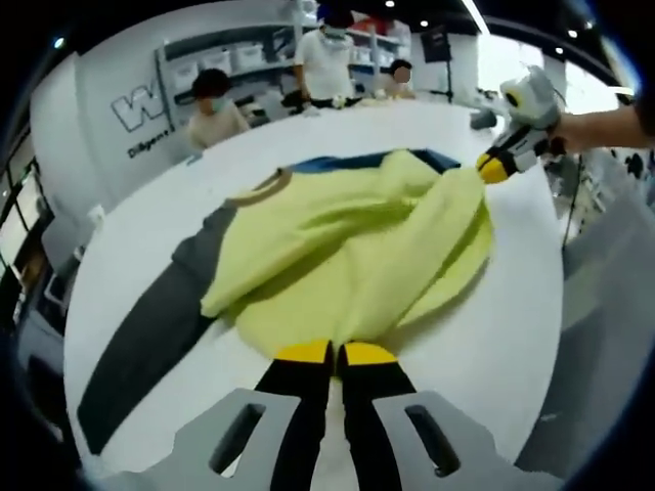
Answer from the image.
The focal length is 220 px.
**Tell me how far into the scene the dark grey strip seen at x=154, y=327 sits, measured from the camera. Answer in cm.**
16.7

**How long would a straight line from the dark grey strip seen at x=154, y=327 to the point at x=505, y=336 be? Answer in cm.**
34.5

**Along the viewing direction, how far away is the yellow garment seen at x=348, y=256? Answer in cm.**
21.1

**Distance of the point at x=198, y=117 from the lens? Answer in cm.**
90.8

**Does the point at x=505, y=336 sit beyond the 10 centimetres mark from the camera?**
Yes.

